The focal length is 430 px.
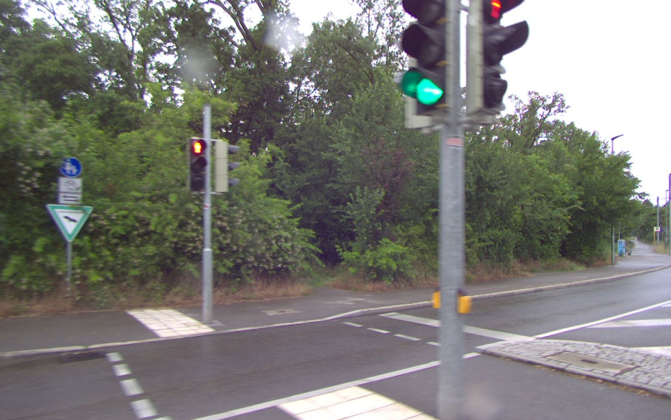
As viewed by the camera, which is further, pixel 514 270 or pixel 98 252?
pixel 514 270

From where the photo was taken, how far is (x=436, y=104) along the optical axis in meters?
3.11

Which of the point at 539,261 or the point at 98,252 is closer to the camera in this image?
the point at 98,252

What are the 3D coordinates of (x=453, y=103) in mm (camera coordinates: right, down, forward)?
(925, -803, 3421)

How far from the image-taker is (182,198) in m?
11.1

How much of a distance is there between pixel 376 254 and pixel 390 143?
4223mm

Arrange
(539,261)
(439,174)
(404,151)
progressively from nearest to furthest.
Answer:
1. (439,174)
2. (404,151)
3. (539,261)

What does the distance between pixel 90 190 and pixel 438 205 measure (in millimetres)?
9266

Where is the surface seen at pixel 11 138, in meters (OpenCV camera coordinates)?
(-6.12, -1.29, 7.90)

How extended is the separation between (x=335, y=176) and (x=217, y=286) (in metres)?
7.75

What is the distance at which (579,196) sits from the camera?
2796cm

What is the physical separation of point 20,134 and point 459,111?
870 centimetres

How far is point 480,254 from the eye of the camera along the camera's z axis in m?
17.3

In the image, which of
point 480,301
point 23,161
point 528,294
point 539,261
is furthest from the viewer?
point 539,261

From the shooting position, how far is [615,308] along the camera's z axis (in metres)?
9.38

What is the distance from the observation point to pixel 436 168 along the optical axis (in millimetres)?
3360

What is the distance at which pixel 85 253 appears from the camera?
30.0ft

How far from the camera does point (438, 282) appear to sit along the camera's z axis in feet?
11.0

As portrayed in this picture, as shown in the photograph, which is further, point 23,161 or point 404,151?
point 404,151

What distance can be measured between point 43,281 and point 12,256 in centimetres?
81

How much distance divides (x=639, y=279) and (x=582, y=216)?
12061mm

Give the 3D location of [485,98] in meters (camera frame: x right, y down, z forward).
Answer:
(1.08, -0.78, 3.17)

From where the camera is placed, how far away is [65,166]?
8843 millimetres
